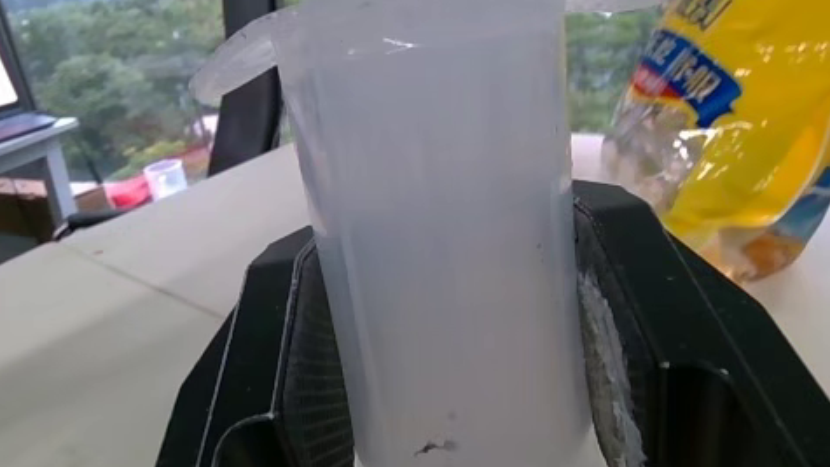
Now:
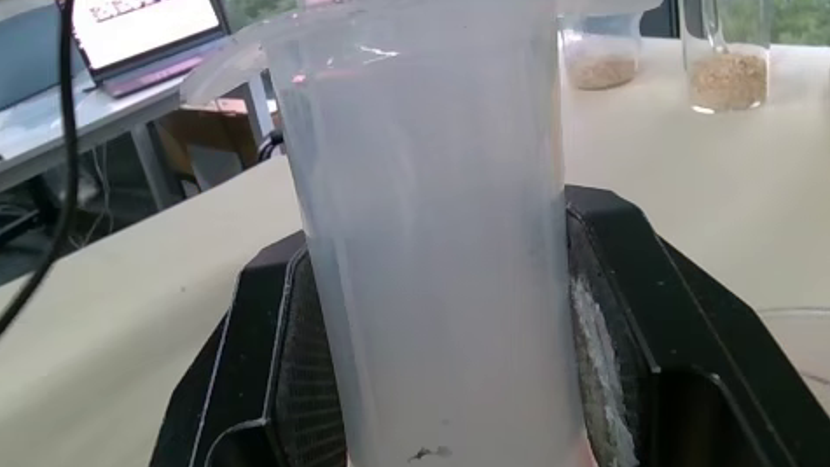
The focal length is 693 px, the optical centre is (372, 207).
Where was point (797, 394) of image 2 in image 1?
on the gripper
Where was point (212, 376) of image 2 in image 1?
on the gripper
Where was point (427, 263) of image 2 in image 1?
moved
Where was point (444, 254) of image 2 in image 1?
moved
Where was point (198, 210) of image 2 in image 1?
out of view
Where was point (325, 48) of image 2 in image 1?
moved
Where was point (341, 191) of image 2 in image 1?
moved
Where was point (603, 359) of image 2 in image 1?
on the gripper
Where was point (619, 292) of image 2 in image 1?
on the gripper
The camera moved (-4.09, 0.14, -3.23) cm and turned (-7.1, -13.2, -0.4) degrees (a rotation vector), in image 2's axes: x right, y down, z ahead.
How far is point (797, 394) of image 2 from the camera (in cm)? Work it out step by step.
Match in image 1: it moves with the camera, so can't triangulate
Depth ≈ 6.4 cm
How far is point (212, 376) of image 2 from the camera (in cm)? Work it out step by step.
Match in image 1: it moves with the camera, so can't triangulate
Depth ≈ 6.7 cm
